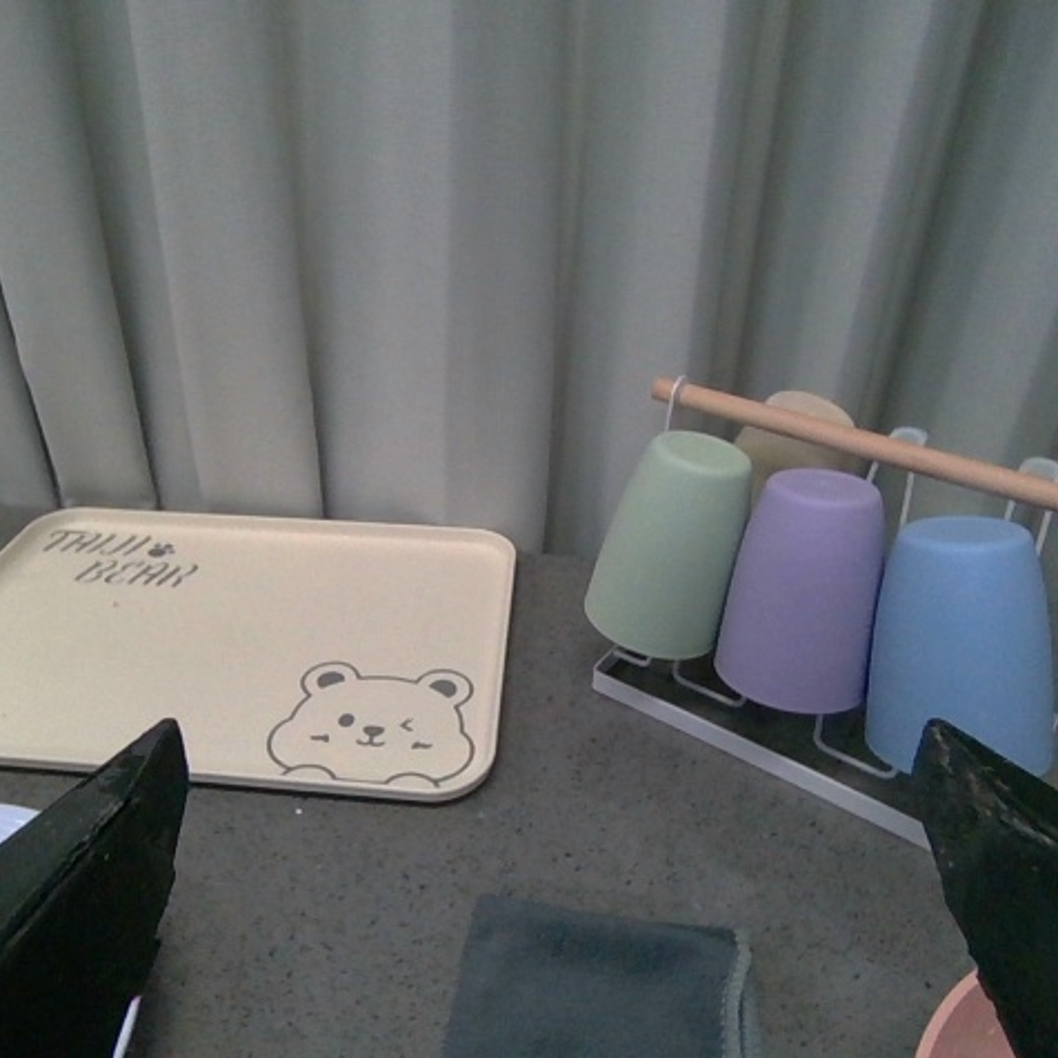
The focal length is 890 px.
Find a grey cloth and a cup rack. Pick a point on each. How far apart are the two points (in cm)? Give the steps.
Grey cloth: at (565, 987), depth ≈ 36.0 cm
Cup rack: at (823, 756), depth ≈ 47.8 cm
Gap across the image ≈ 16.7 cm
Depth gap = 47.8 − 36.0 = 11.8 cm
Total distance = √(gap across the image² + depth gap²) = √(16.7² + 11.8²) = 20.4 cm
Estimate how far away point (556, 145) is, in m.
0.559
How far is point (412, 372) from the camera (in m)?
0.630
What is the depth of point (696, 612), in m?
0.459
